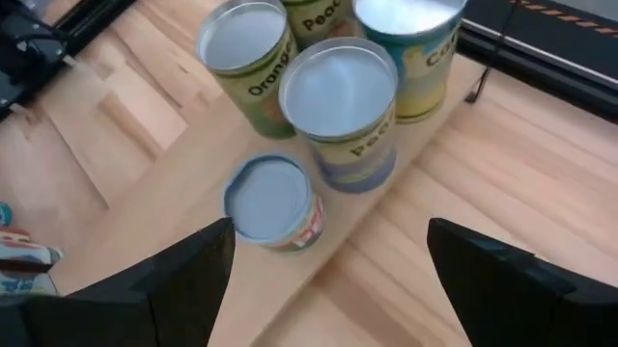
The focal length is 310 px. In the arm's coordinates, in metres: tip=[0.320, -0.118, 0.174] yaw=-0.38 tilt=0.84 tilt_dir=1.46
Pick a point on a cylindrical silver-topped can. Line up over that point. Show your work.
Cylindrical silver-topped can: at (412, 25)
Spot straight below the gripper: (377, 283)
Offset right in the image ≈ 0.044 m
Offset up in the image ≈ 0.128 m
Image right, in the arm's axes = (cos(yaw), sin(yaw)) = (cos(-0.38), sin(-0.38)) = (0.929, -0.371)
Image up, in the arm's axes = (-sin(yaw), cos(yaw)) = (0.371, 0.929)
Move = offset right * image right + offset up * image up = 0.044 * (0.929, -0.371) + 0.128 * (0.371, 0.929) = (0.088, 0.103) m
New position = tip + move = (0.320, -0.118) + (0.088, 0.103) = (0.408, -0.015) m
Length of the move = sqrt(0.088^2 + 0.103^2) = 0.135 m
Lined up before the move (within 0.02 m)? 0.135 >= 0.02, so no
